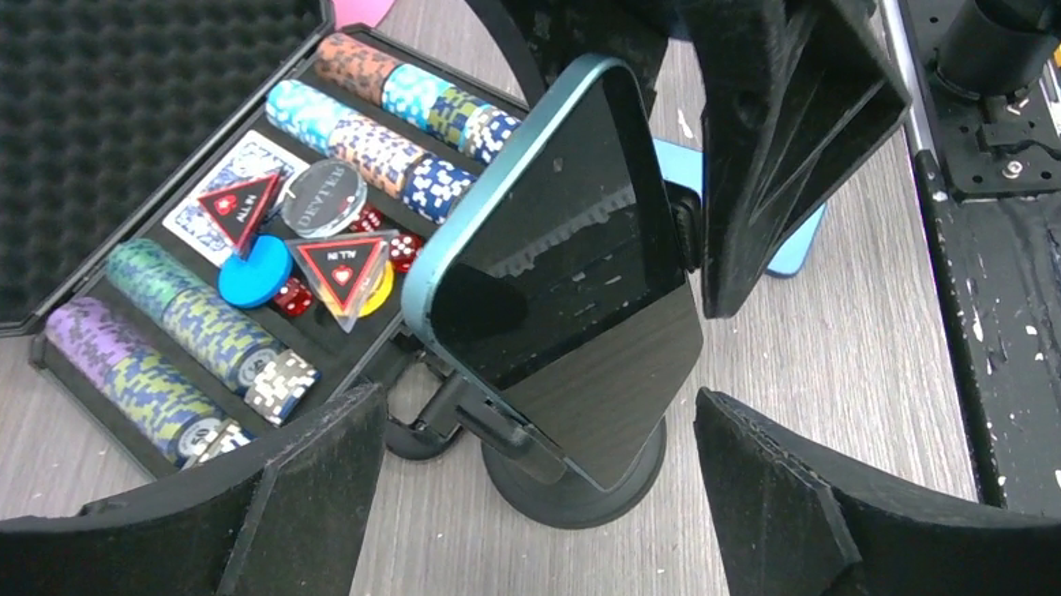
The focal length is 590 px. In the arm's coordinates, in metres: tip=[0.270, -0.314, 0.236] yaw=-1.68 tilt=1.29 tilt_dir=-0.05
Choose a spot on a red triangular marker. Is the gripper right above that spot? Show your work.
Red triangular marker: pixel (237, 203)
Where the gripper would land: (610, 506)
Error right in the picture ≈ -0.231 m
Error up in the picture ≈ 0.188 m
Picture right, in the arm's axes = (cos(yaw), sin(yaw)) = (cos(-1.68), sin(-1.68)) = (-0.109, -0.994)
Picture up, in the arm's axes = (-sin(yaw), cos(yaw)) = (0.994, -0.109)
Move = error right * picture right + error up * picture up = -0.231 * (-0.109, -0.994) + 0.188 * (0.994, -0.109) = (0.212, 0.209) m
Target = tip + move = (0.270, -0.314) + (0.212, 0.209) = (0.482, -0.105) m
Length of the move = sqrt(0.212^2 + 0.209^2) = 0.298 m
Lined up (within 0.02 m)? 0.298 >= 0.02, so no
